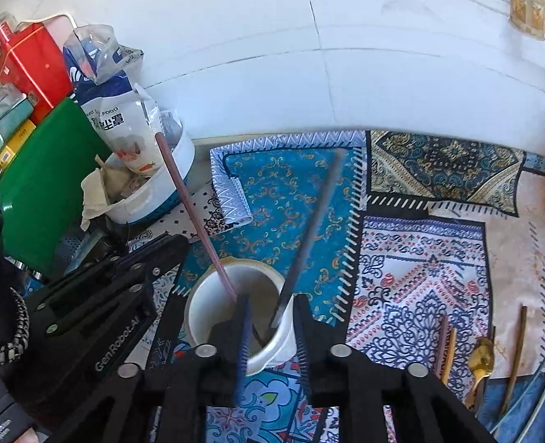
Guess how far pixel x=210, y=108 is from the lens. The camera is 355 millimetres from pixel x=210, y=108.
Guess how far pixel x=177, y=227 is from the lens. The camera is 351 millimetres from pixel x=177, y=227.
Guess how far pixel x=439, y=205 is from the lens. The camera is 276 millimetres from pixel x=439, y=205.
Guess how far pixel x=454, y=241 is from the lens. The camera is 249 millimetres from pixel x=454, y=241.
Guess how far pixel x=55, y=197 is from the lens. The camera is 314 millimetres from pixel x=55, y=197.
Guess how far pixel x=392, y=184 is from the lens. The camera is 317 millimetres from pixel x=392, y=184.
